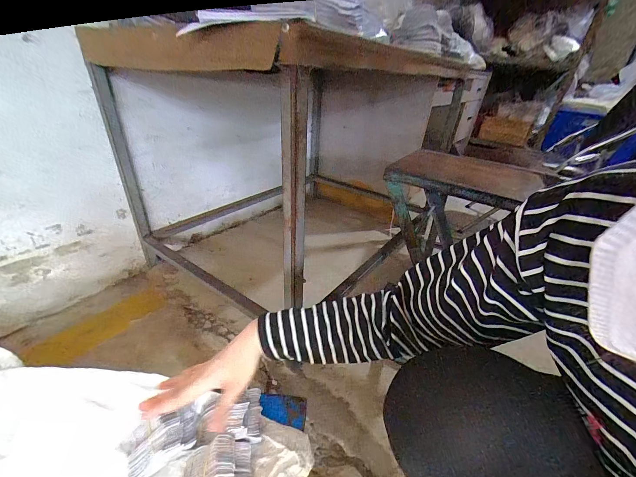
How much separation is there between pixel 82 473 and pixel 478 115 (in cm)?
228.2

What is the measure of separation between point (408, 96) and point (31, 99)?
110.7 centimetres

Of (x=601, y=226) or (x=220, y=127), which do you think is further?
(x=220, y=127)

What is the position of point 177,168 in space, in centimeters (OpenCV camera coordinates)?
(-48.9, -24.4, 101.0)

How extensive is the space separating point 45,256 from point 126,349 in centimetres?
33.9

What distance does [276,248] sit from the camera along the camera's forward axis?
121.6 cm

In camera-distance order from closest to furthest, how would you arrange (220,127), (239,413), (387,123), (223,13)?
(223,13) → (239,413) → (220,127) → (387,123)

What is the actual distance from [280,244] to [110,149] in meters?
0.66

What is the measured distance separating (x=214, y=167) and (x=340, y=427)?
973mm

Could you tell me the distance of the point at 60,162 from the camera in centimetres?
74.7

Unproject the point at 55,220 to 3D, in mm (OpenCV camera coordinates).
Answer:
(-706, -50, 782)

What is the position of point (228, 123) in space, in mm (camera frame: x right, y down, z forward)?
(-344, -441, 1113)

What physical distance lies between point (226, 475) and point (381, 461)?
1.132ft

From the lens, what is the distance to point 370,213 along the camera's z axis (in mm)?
1487

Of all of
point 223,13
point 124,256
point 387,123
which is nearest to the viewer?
point 223,13

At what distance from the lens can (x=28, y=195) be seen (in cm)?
71.6

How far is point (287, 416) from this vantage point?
0.48m

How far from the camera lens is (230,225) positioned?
1.29 m

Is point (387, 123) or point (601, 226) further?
point (387, 123)

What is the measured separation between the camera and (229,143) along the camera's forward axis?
1.20m

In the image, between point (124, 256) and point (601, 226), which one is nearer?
point (601, 226)

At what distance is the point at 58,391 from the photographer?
0.48 meters

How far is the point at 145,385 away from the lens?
1.637ft
